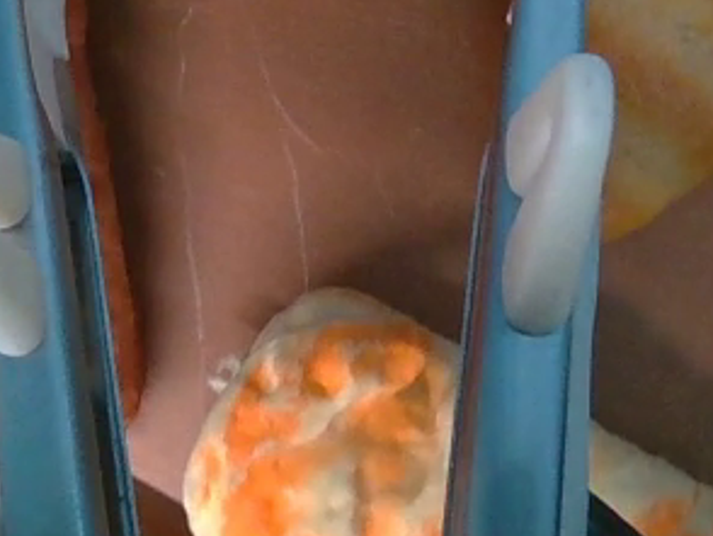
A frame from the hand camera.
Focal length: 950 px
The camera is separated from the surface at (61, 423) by 0.078 meters.
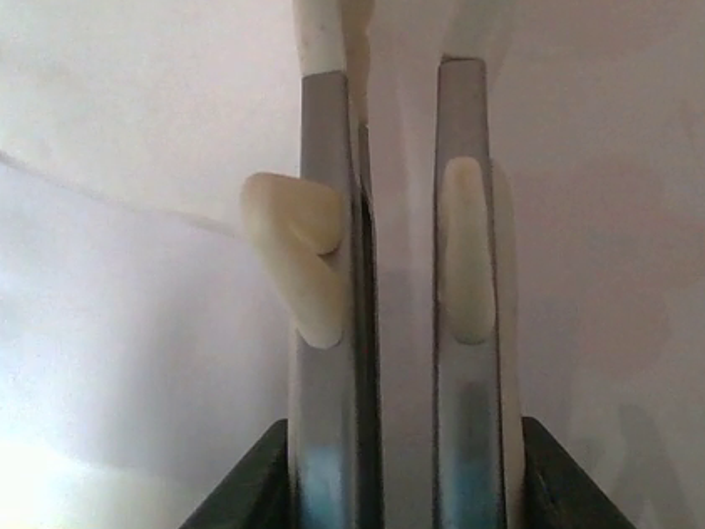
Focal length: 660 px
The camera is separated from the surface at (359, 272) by 0.092 meters.
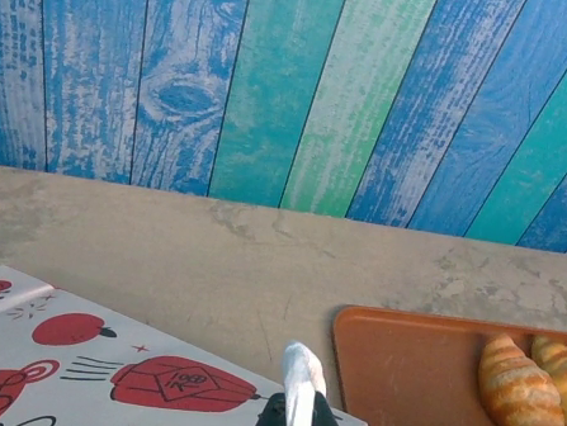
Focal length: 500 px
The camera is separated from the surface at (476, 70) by 0.575 meters.
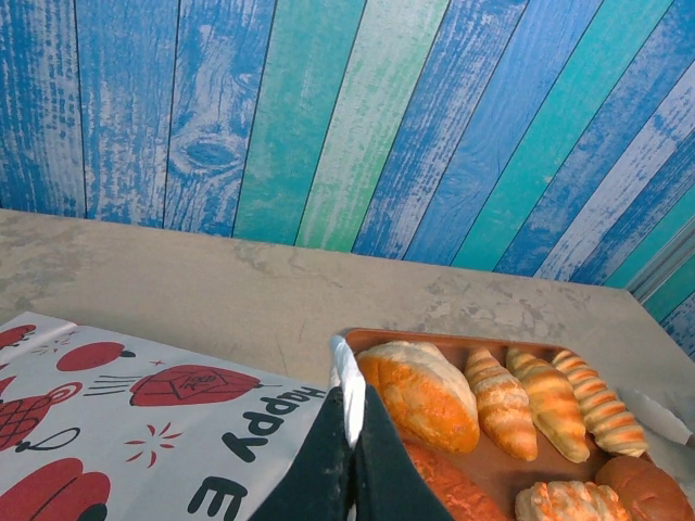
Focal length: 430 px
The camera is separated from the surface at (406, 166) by 0.614 meters.
